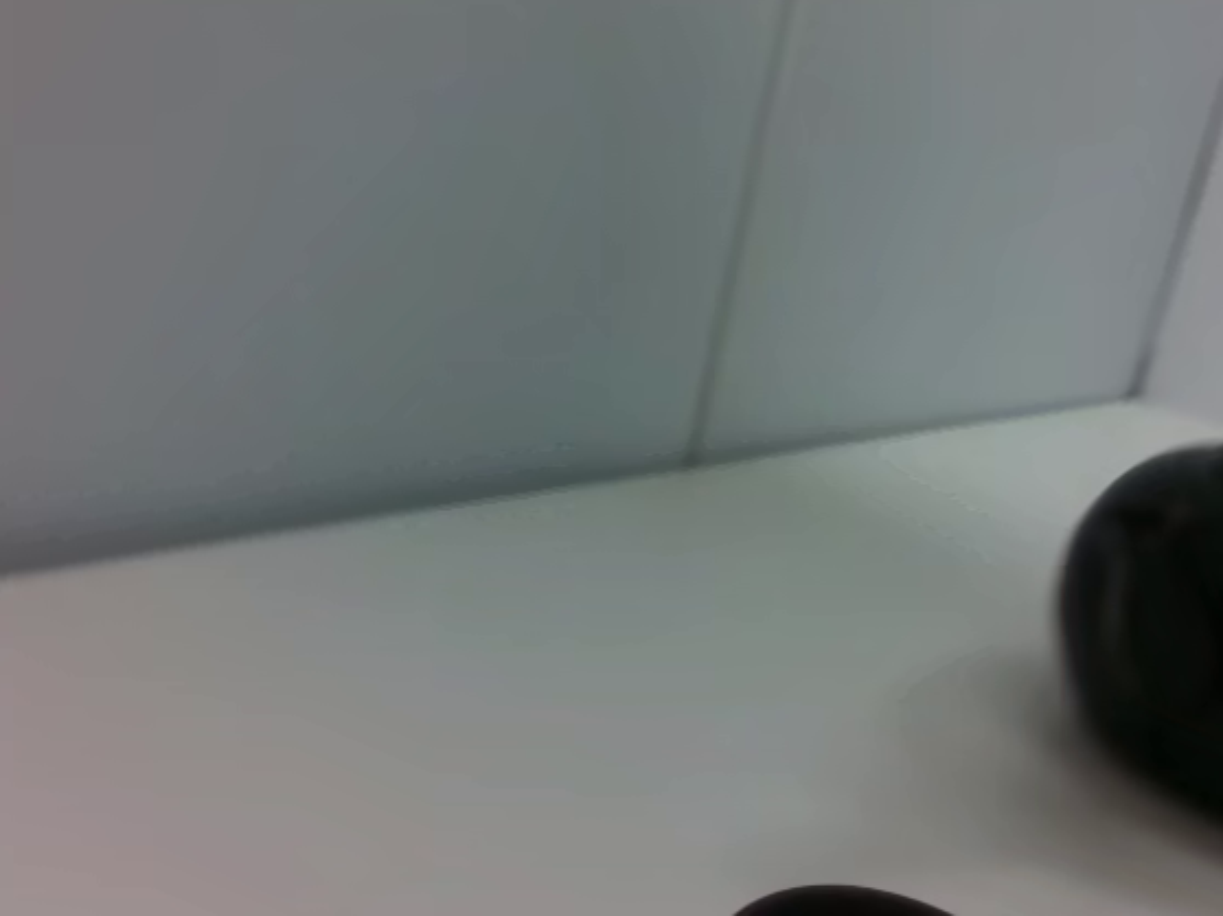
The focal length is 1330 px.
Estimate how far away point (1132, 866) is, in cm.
33.1
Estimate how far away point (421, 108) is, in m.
0.438
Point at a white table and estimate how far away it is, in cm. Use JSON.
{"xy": [421, 719], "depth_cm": 34.7}
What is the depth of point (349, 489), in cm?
47.3
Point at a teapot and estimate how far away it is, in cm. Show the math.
Position in the image: (1175, 630)
Edges: (1166, 452), (1166, 787)
Span in pixels = 787 - 452 = 335 px
Real span ≈ 9.2 cm
Distance from the camera = focal length × real span / span in pixels = 1330 × 9.2 / 335 = 36.5 cm
